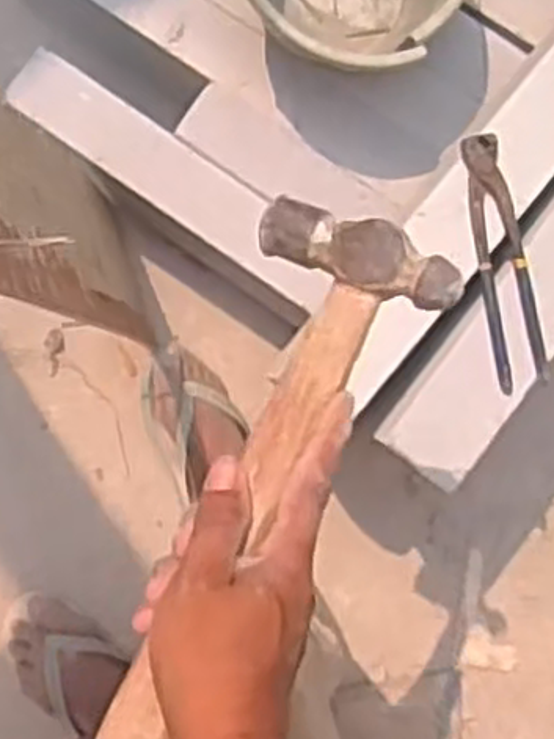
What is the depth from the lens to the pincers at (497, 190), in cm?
90.4
